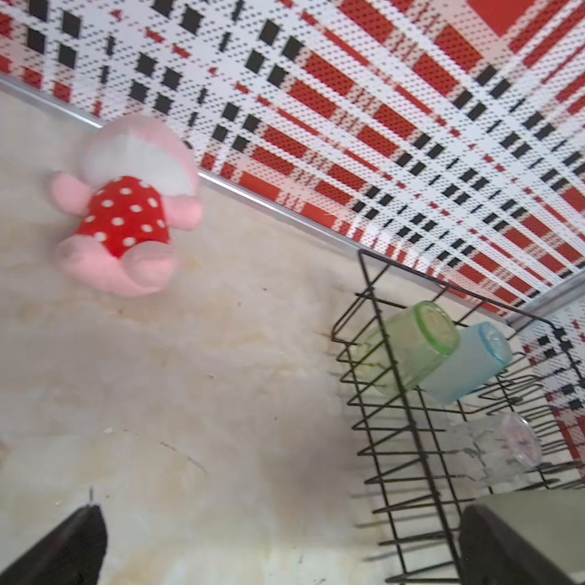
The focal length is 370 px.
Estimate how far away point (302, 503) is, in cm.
34.6
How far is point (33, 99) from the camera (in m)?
0.422
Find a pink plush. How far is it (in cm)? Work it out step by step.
Pixel: (132, 197)
Edge pixels: (84, 282), (164, 124)
Span in the image = √((164 - 84)² + (282 - 124)²) = 177 px
Actual span ≈ 16.4 cm
Distance from the camera = focal length × actual span / span in the image = 370 × 16.4 / 177 = 34.3 cm
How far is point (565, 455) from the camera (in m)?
0.663
